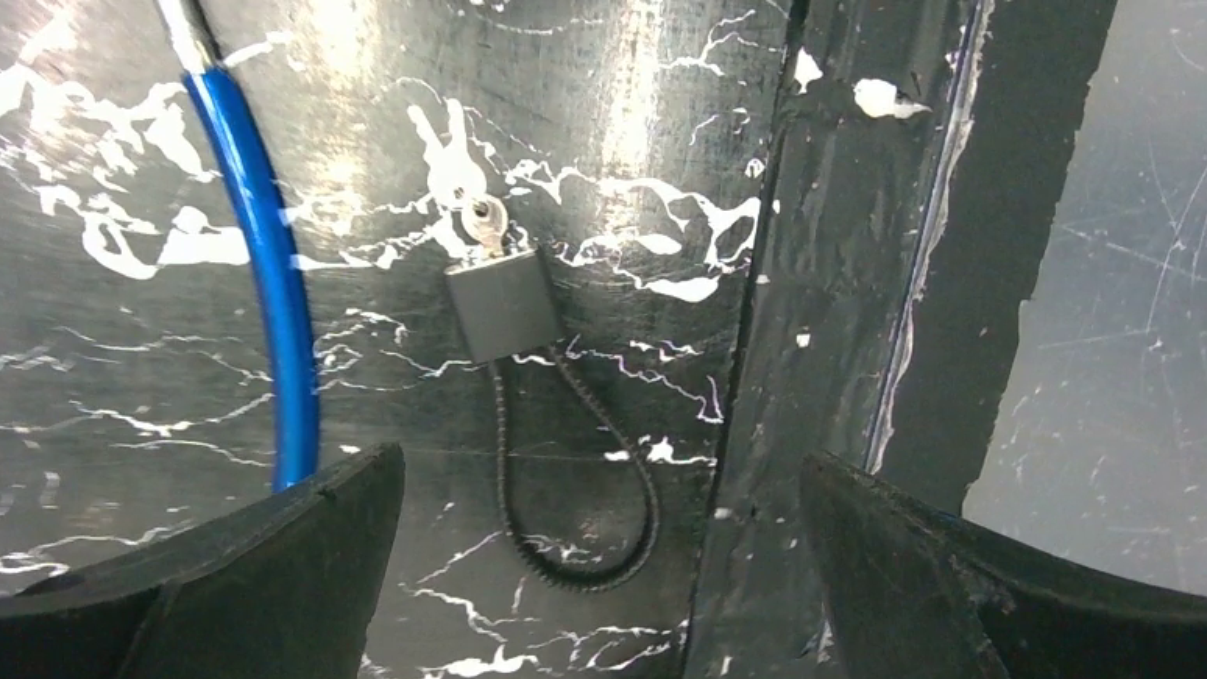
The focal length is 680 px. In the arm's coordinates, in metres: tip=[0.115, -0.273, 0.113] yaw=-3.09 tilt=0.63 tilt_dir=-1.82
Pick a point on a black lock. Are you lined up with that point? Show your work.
Black lock: pixel (502, 300)
Going straight down, the gripper lands at: (543, 355)
Gap right in the picture ≈ -0.014 m
Gap up in the picture ≈ 0.021 m
Picture right, in the arm's axes = (cos(yaw), sin(yaw)) = (cos(-3.09), sin(-3.09)) = (-0.999, -0.052)
Picture up, in the arm's axes = (-sin(yaw), cos(yaw)) = (0.052, -0.999)
Move = gap right × picture right + gap up × picture up = -0.014 × (-0.999, -0.052) + 0.021 × (0.052, -0.999) = (0.015, -0.020) m
Target = tip + move = (0.115, -0.273) + (0.015, -0.020) = (0.130, -0.293) m
Distance to move = √(0.015² + (-0.020)²) = 0.025 m
Lined up (within 0.02 m)? 0.025 ≥ 0.02, so no
